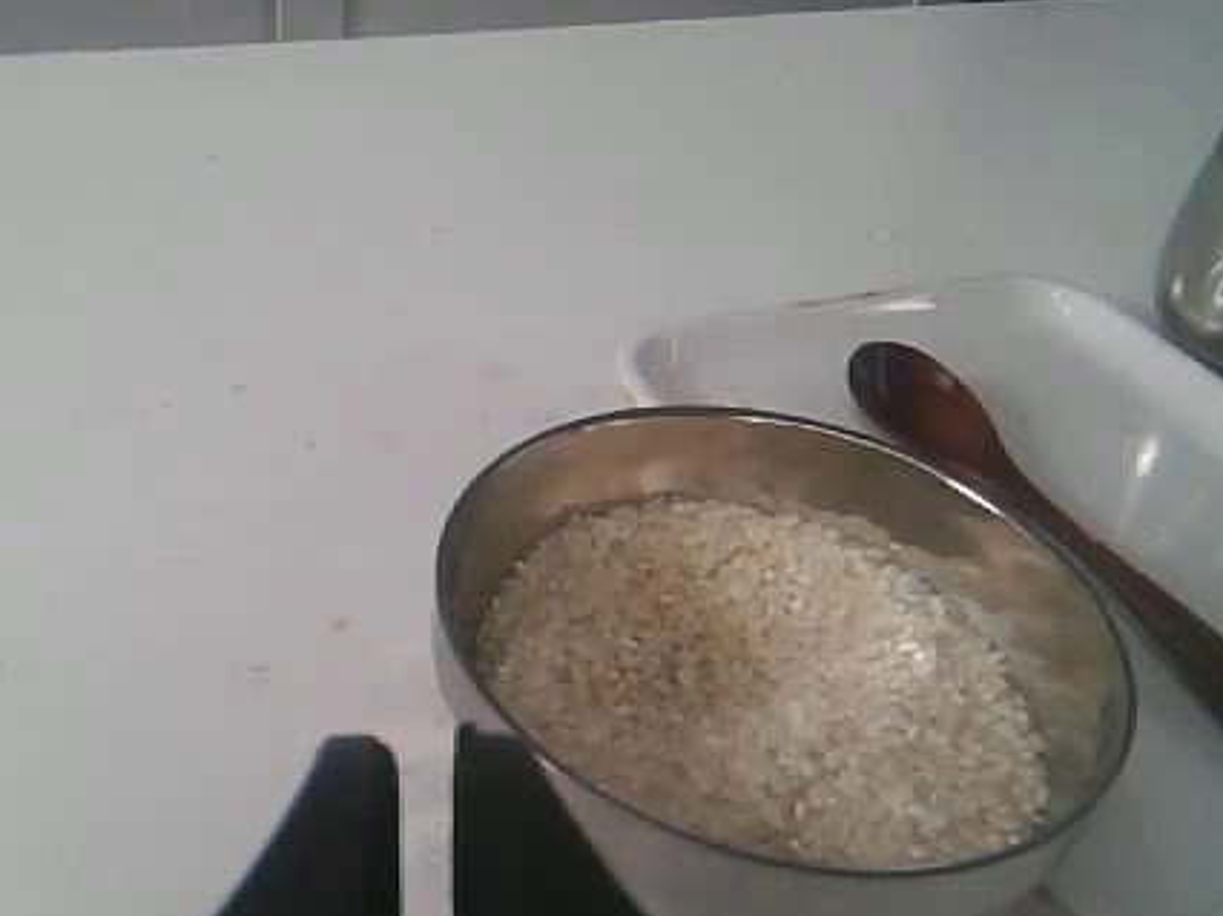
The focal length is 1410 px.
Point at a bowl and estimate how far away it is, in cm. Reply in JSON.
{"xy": [730, 903], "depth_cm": 29.5}
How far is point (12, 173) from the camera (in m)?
0.63
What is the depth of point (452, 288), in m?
0.57
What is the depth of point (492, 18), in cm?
106.8
